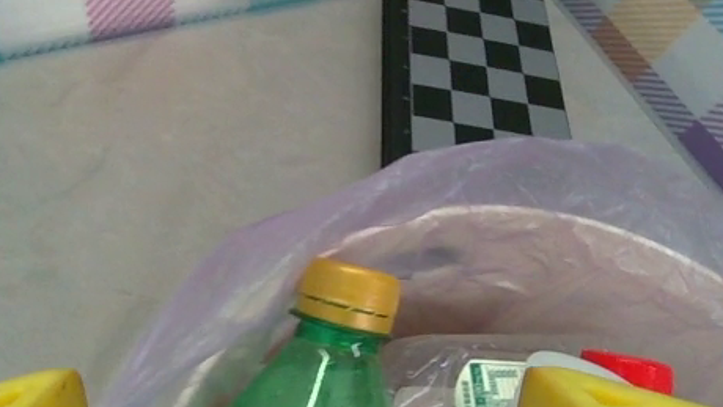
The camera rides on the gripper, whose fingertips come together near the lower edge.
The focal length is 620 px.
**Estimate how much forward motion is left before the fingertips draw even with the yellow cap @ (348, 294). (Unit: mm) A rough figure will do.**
The yellow cap @ (348, 294) is 76 millimetres ahead.

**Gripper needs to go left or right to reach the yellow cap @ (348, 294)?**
Right, that's it.

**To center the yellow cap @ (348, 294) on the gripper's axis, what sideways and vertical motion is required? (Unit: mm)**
The gripper should go 14 millimetres right and 38 millimetres down.

